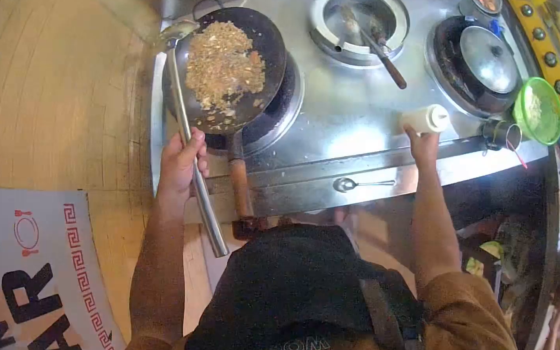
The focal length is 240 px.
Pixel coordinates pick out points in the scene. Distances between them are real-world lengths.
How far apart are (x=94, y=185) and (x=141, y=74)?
0.54 m

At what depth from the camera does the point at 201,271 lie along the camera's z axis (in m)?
1.22

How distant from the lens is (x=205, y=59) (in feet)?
1.98

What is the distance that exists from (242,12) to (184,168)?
0.48 metres

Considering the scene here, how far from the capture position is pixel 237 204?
0.51 meters

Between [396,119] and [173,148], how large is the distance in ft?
1.87

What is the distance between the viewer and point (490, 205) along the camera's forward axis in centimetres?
81.6

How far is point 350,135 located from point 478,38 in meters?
0.50

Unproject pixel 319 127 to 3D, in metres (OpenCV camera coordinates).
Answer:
(0.105, -0.129, 0.635)

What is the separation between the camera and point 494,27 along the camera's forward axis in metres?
0.51

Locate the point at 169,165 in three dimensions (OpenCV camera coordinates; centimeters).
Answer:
(-18.2, -1.3, 36.8)

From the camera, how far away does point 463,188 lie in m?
0.94

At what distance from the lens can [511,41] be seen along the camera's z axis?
47.1 cm

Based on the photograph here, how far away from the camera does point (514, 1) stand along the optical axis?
37.7 centimetres

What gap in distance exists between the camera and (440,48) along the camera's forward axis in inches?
20.89

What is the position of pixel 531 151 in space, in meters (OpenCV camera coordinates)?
(0.776, -0.058, 0.438)

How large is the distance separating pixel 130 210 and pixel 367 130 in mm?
853

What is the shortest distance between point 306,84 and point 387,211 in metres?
0.88
